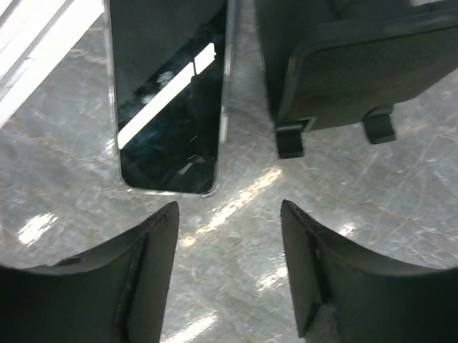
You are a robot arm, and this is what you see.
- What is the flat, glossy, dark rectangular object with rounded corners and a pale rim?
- It appears to be a smartphone.
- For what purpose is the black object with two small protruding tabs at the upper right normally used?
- Propping up a handheld device
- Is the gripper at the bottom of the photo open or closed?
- Open
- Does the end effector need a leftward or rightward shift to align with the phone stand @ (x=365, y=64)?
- Right.
